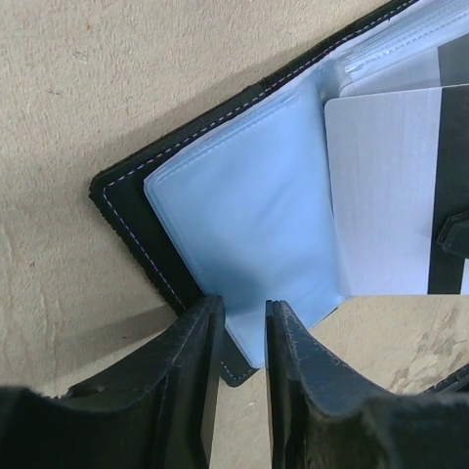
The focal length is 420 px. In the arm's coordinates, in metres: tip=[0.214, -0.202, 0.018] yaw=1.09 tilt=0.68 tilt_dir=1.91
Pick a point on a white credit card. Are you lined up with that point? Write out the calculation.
White credit card: at (391, 186)
Spot straight below the gripper: (238, 301)
Error right in the image ≈ 0.053 m
Error up in the image ≈ 0.040 m
Image right, in the arm's axes = (cos(yaw), sin(yaw)) = (cos(1.09), sin(1.09)) = (0.462, 0.887)
Image up, in the arm's axes = (-sin(yaw), cos(yaw)) = (-0.887, 0.462)
Move = error right × image right + error up × image up = 0.053 × (0.462, 0.887) + 0.040 × (-0.887, 0.462) = (-0.011, 0.065) m
New position = tip + move = (0.214, -0.202) + (-0.011, 0.065) = (0.203, -0.137) m
Distance to move = √((-0.011)² + 0.065²) = 0.066 m
Lined up (within 0.02 m)? 0.066 ≥ 0.02, so no
